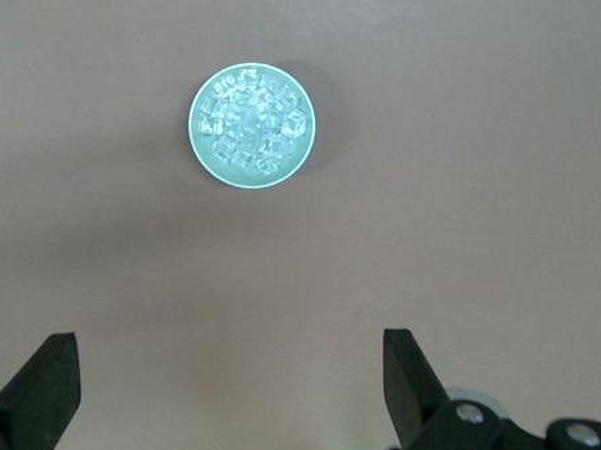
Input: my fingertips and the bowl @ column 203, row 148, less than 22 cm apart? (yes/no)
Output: No
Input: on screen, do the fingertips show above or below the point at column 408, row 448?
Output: Above
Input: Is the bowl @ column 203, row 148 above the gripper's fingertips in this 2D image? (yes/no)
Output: Yes
